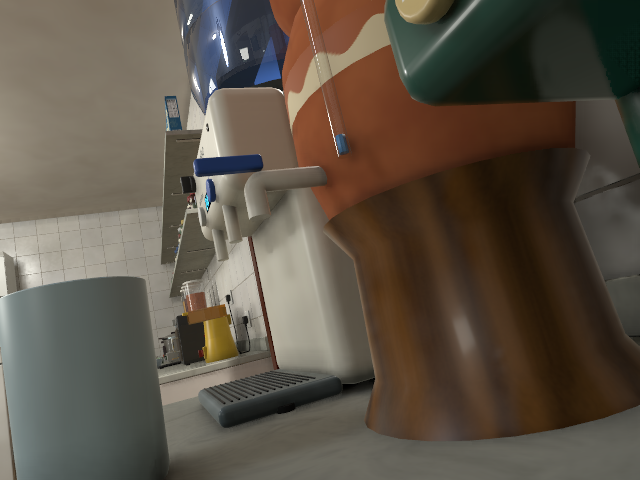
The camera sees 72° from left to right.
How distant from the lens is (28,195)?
13.130ft

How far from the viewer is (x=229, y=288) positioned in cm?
269.5

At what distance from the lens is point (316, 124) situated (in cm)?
33.0

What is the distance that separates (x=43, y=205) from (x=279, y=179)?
4.792 meters

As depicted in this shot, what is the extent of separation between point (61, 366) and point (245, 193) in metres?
0.168

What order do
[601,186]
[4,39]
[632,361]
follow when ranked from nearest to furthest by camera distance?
1. [632,361]
2. [601,186]
3. [4,39]

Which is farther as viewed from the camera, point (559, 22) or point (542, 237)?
point (542, 237)

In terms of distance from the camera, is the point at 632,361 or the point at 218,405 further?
the point at 218,405

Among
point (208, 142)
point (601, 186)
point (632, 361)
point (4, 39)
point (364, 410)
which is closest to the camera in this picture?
point (632, 361)

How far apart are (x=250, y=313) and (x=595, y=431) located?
207.8 cm

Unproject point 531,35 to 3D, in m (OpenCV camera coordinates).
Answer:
(0.053, -0.051, 0.112)

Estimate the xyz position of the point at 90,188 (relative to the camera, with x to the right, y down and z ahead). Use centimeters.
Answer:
(-214.8, -48.2, 415.9)

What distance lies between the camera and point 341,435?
0.333m

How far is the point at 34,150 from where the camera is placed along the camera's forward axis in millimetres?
3250

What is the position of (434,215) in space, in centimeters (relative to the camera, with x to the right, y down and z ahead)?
(7.6, -1.6, 29.4)

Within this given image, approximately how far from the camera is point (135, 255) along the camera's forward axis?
488.5 cm

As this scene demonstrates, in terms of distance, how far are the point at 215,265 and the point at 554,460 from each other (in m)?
2.996

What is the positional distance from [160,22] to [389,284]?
95.59 inches

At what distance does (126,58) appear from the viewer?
2.488 metres

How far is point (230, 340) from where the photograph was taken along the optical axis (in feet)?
6.815

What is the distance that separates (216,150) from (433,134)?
1.009 feet

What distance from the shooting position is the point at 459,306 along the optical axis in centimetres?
28.6
